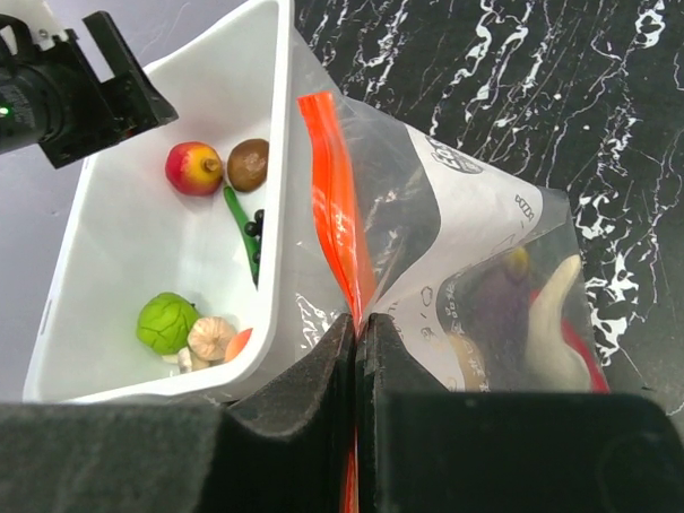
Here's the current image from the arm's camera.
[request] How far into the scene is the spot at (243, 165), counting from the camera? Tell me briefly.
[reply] The spot at (243, 165) sits about 63.8 cm away.
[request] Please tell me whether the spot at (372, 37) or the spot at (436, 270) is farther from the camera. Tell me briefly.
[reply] The spot at (372, 37) is further.
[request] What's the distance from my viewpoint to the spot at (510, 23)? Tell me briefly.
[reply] Approximately 51.6 cm.
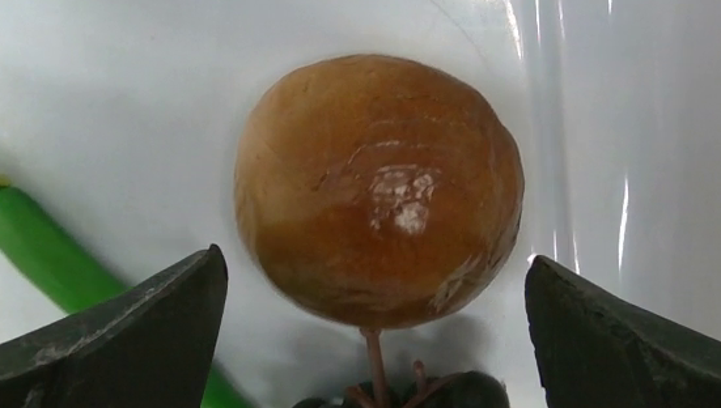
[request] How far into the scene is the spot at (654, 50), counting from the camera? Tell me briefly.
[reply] The spot at (654, 50) sits about 14.3 cm away.
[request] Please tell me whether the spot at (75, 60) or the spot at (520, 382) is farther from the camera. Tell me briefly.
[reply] The spot at (520, 382) is further.
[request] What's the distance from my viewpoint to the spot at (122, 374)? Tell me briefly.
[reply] Approximately 9.5 cm.
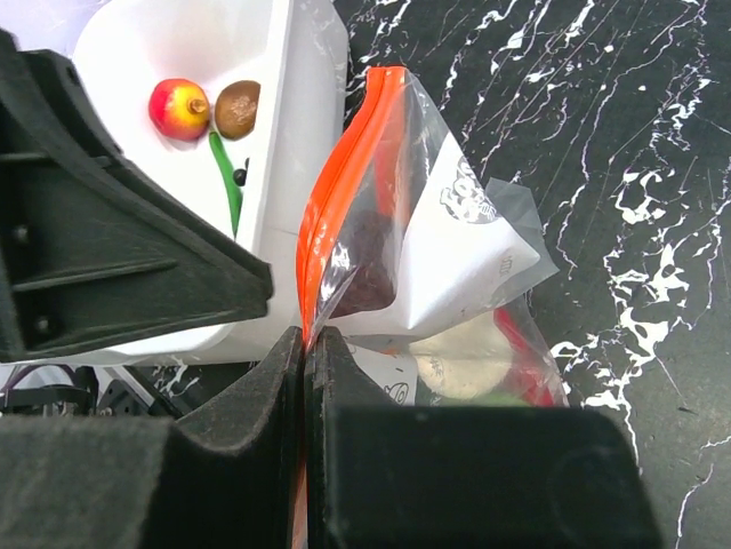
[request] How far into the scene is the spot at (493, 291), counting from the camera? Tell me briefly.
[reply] The spot at (493, 291) sits about 14.6 cm away.
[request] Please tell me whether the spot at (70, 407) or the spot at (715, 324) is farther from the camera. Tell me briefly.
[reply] The spot at (70, 407) is further.
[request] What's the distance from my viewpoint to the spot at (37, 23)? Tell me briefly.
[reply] Approximately 54.2 cm.
